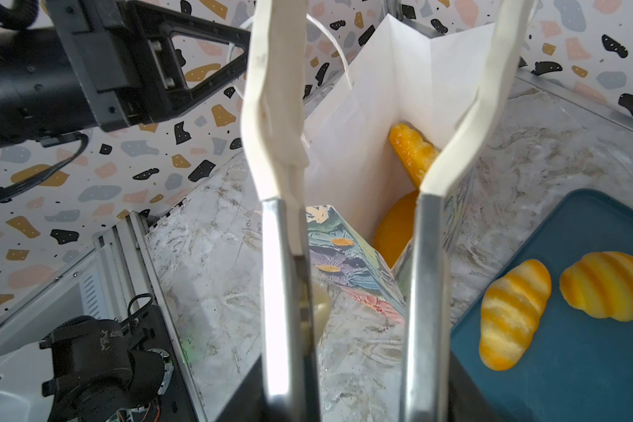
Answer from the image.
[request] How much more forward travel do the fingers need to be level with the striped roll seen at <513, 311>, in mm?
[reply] 175 millimetres.
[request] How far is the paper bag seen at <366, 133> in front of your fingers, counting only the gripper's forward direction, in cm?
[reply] 22.4 centimetres.
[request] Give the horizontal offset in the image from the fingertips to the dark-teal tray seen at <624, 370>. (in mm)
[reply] 283 millimetres right.
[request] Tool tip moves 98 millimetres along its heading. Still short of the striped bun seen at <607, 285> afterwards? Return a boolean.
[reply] True
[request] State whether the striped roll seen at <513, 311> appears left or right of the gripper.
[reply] Right.
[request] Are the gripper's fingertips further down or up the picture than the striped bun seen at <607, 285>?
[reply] Down.
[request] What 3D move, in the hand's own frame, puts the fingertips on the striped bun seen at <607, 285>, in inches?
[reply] 10.6 inches right, 6.0 inches down, 6.9 inches forward.
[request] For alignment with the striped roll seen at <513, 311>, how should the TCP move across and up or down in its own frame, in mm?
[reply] 176 millimetres right, 189 millimetres down.
